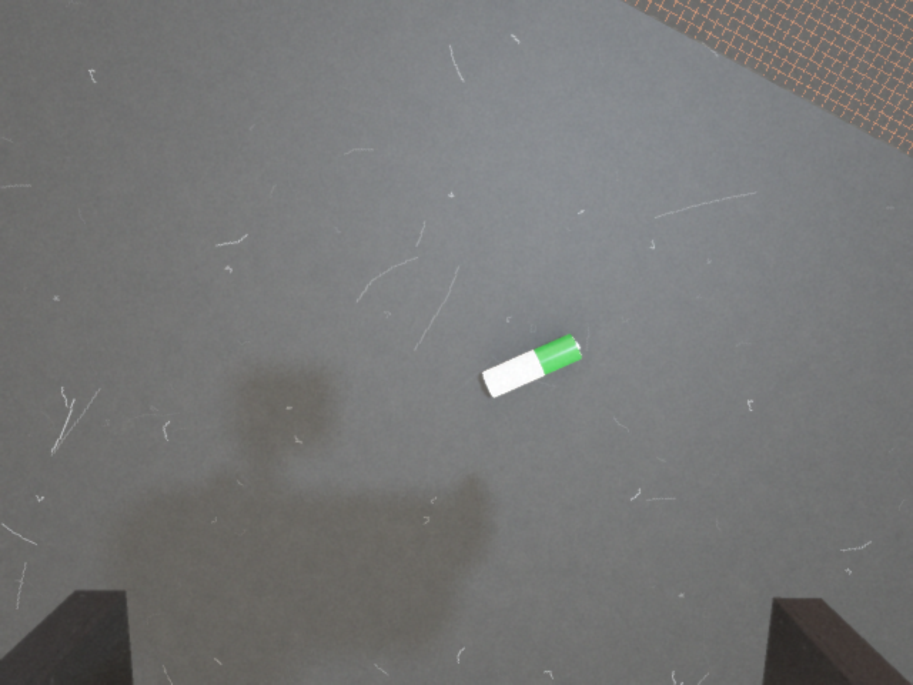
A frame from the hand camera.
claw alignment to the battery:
Right 0.042 m and up 0.007 m
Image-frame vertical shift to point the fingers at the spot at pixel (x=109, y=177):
Up
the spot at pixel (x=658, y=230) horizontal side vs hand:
Right
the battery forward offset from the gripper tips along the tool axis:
0.201 m
